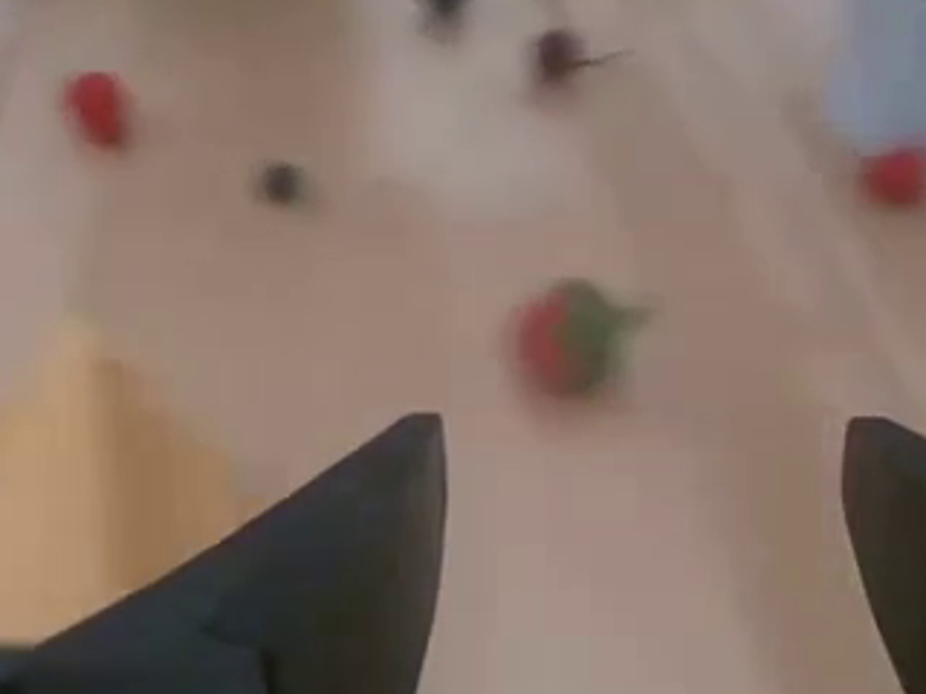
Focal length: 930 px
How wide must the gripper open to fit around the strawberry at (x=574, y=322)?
About 3.6 centimeters

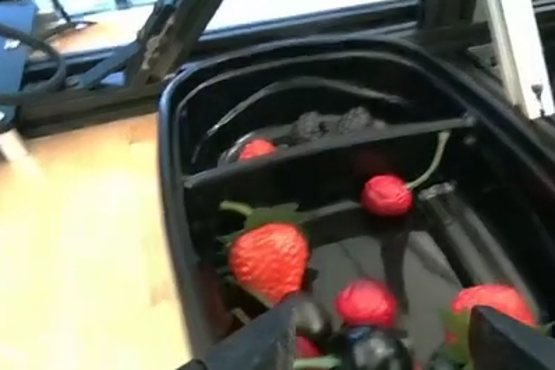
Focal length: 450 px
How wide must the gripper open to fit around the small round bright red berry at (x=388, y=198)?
About 2.5 centimeters

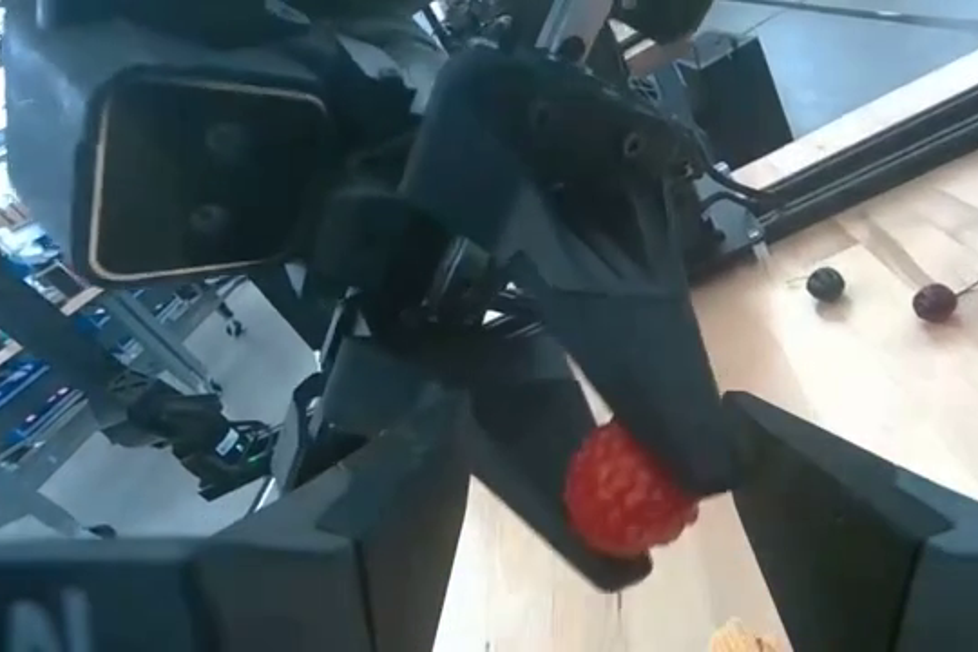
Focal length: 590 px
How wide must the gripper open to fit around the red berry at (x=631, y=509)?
About 2.0 centimeters

